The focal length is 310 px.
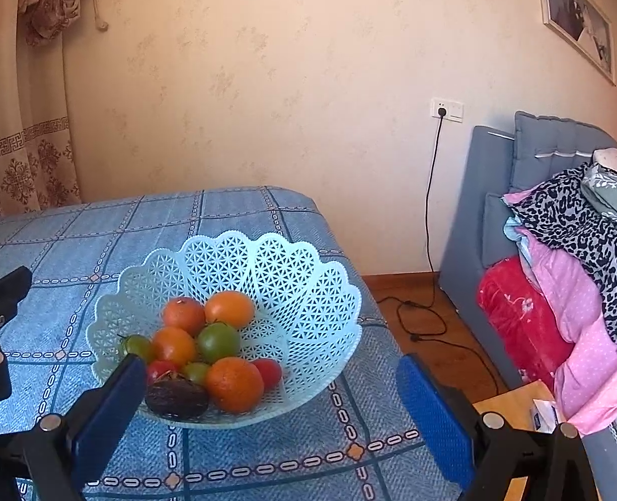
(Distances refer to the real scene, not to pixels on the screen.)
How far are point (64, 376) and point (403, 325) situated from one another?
1355mm

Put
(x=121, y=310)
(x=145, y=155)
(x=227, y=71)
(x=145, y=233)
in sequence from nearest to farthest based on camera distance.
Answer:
(x=121, y=310), (x=145, y=233), (x=227, y=71), (x=145, y=155)

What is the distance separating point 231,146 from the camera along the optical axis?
110.2 cm

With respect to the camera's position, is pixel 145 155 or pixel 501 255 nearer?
pixel 145 155

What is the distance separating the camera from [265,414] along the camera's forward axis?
14.4 cm

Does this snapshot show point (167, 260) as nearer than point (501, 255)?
Yes

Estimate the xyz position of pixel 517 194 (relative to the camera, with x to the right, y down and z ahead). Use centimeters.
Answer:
(94.4, -26.0, 114.6)

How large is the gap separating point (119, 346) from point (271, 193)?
1.395ft

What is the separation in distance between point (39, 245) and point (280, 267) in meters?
0.42

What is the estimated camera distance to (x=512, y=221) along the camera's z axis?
3.649ft

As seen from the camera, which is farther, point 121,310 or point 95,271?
point 95,271

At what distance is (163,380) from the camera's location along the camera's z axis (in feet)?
0.54

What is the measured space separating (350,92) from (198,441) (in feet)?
3.94

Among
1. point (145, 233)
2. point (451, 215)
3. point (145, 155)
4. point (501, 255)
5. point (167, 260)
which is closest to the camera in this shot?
point (167, 260)

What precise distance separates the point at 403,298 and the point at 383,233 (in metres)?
0.37

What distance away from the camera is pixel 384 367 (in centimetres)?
25.1

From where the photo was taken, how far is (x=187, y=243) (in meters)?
0.30

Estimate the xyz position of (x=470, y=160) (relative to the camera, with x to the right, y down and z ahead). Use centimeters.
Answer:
(77.9, -43.1, 129.1)

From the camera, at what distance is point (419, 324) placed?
1371 millimetres

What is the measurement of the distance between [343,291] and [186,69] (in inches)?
41.71

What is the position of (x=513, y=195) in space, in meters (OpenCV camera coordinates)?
(0.927, -0.258, 1.158)

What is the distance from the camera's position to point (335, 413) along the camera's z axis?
0.21 m

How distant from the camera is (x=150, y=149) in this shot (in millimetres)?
1029
